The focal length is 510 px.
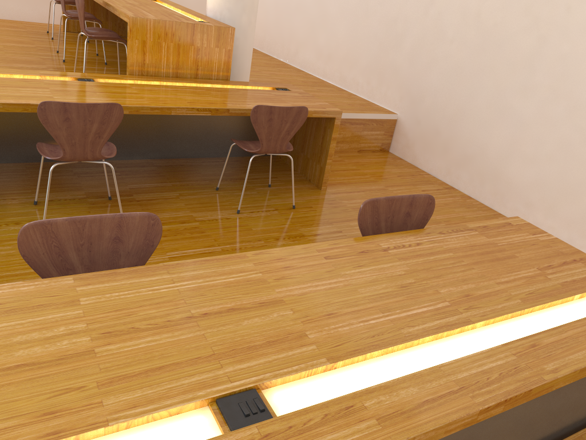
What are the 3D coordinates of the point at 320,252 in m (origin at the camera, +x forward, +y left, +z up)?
(1.66, -0.09, -0.11)

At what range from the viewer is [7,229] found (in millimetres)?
2604

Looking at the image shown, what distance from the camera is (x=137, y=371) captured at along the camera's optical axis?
1064 millimetres

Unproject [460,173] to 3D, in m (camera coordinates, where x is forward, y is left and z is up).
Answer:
(4.28, -1.41, 0.39)

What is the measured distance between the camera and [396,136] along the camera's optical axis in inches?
193

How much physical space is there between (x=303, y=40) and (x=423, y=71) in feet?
6.96

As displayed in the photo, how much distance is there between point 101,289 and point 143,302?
0.40 ft

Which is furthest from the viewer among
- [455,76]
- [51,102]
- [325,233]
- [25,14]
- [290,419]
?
[25,14]

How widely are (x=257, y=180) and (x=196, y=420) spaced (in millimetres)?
2837

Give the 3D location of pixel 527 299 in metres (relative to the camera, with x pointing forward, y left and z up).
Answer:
(1.60, -0.74, -0.25)

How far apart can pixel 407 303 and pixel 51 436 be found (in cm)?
96

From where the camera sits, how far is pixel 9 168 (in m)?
3.26

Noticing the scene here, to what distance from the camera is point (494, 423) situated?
1234 mm

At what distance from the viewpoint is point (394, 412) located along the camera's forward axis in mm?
1078

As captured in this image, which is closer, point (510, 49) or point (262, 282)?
point (262, 282)

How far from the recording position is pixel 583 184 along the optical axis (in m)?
3.40

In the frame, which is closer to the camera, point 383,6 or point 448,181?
point 448,181

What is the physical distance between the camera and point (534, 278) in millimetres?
1736

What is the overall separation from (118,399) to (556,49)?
142 inches

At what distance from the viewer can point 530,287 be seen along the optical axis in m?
1.67

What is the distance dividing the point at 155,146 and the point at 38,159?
2.61 feet

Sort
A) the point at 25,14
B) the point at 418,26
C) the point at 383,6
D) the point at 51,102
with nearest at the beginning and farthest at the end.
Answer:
the point at 51,102 → the point at 418,26 → the point at 383,6 → the point at 25,14

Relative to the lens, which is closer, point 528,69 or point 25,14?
point 528,69
